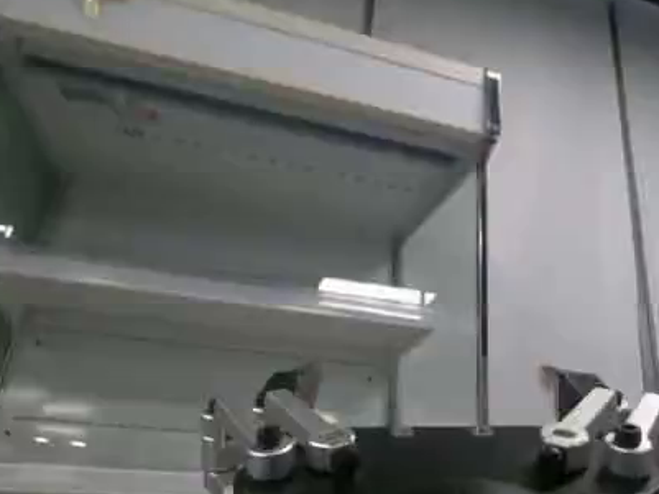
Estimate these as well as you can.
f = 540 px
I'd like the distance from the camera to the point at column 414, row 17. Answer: 2.033 meters
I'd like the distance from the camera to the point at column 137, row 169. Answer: 1.312 meters
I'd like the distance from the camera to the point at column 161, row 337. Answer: 1.284 meters
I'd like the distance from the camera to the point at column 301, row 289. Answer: 1.121 meters
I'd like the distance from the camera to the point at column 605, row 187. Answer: 2.031 meters
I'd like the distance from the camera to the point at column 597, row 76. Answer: 2.212 meters
